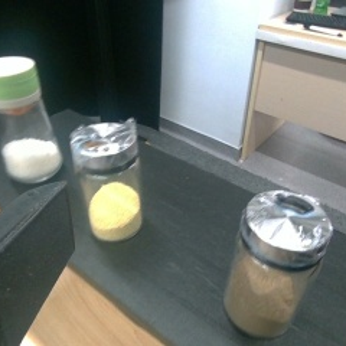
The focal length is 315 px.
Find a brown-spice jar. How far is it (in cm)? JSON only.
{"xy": [276, 263], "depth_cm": 20.0}
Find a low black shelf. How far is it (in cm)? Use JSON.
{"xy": [181, 260], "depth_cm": 31.5}
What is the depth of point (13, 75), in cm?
32.2
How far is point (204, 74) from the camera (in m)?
1.851
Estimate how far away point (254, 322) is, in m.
0.241
